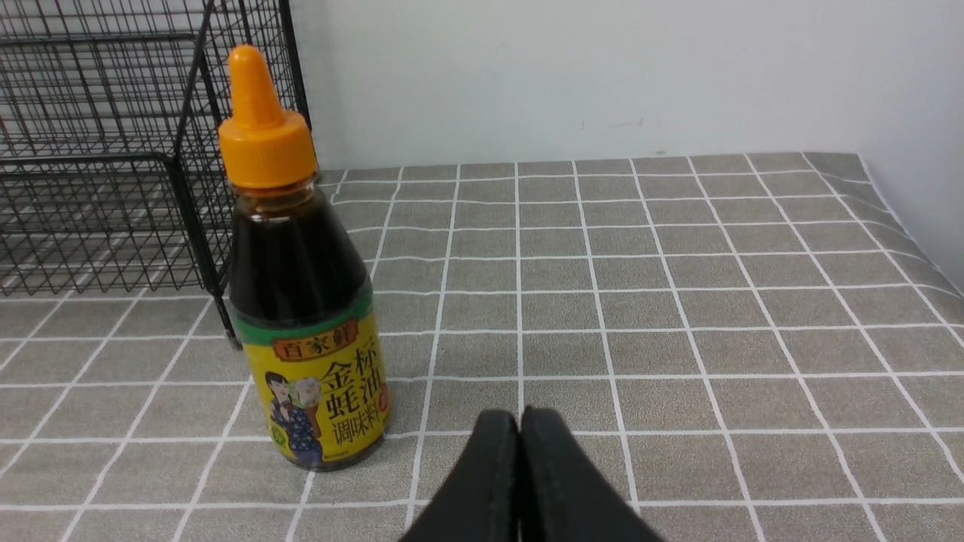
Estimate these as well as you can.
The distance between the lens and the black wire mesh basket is 55.5 cm.
